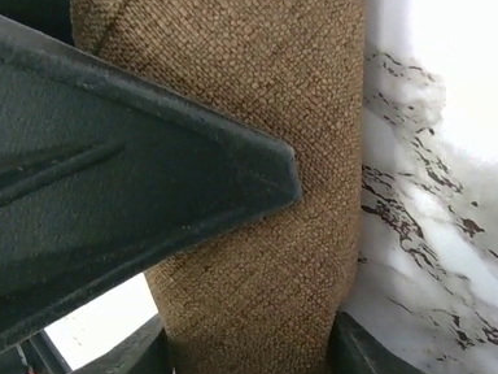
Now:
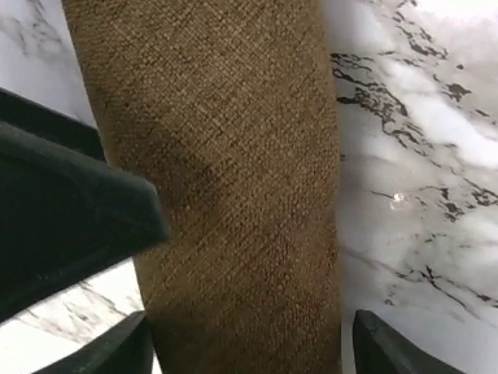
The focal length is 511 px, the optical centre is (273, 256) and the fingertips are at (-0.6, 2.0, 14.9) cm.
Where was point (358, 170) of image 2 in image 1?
[377, 275]
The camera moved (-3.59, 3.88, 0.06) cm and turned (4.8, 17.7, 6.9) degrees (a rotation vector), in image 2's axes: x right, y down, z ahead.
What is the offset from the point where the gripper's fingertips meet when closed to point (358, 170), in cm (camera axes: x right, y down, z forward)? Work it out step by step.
In image 1: (377, 275)
Lens distortion: small
Corrected for the turn = (377, 275) rotated by (-4.8, -17.7, -6.9) degrees = (222, 315)
Disparity in y = 315 - 170 = 145 px
Pixels from centre = 315 - 256 = 59 px
Depth = (focal length × move down - pixels from centre × move ahead) / disparity = (511 × 3.88 - 59 × 0.06) / 145 = (1982.68 - 3.54) / 145 = 1979.14 / 145 = 13.6 cm
Right of the camera = (x - centre x) × depth / focal length = (358 - 273) × 13.6 / 511 = 2.3 cm
Down from the camera = (y - centre y) × depth / focal length = (170 - 256) × 13.6 / 511 = -2.3 cm
Offset = (right, down, depth) - fingertips = (2.3, -2.3, 13.6) - (-0.6, 2.0, 14.9) = (2.9, -4.3, -1.3) cm
Between the fingers? no
